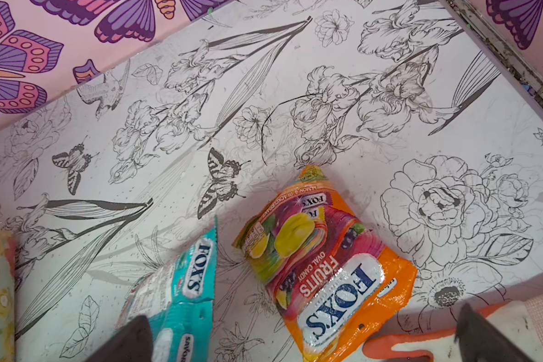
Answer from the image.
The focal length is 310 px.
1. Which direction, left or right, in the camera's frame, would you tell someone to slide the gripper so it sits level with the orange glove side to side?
right
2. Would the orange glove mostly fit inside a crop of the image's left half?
no
